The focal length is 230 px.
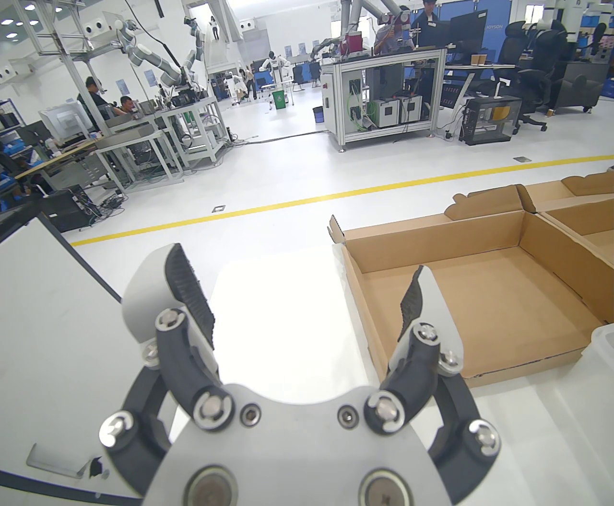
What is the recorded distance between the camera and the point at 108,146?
2968 millimetres

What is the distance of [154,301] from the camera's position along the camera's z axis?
8.5 centimetres

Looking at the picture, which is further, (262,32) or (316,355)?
(262,32)

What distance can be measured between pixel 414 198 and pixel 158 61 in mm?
3271

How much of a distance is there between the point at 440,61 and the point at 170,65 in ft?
10.46

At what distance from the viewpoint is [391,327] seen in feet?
1.04

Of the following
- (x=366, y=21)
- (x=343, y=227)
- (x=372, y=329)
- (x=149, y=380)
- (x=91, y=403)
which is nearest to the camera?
(x=149, y=380)

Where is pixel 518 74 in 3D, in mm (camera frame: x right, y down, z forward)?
(2685, -2206, 2480)

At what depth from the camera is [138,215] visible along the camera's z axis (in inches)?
101.89

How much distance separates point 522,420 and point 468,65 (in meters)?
3.42

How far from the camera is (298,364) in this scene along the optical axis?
0.30m

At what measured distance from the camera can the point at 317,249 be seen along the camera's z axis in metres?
0.47

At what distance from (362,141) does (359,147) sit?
0.23 m

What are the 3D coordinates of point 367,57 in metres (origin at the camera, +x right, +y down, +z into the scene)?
(0.758, -2.187, 2.422)

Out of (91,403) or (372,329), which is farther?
(91,403)

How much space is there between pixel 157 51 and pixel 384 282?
4525 mm

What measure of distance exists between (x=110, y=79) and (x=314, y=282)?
19.197 ft

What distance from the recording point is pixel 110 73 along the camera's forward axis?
379.9 cm

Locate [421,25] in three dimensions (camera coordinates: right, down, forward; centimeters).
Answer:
(156.9, -294.1, 268.1)

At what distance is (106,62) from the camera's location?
144.96 inches

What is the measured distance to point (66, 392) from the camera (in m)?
0.39

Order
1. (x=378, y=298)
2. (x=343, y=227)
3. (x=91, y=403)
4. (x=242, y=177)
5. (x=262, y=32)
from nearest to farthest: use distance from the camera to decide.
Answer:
1. (x=378, y=298)
2. (x=91, y=403)
3. (x=343, y=227)
4. (x=242, y=177)
5. (x=262, y=32)

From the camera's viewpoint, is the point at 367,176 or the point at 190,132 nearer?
the point at 367,176
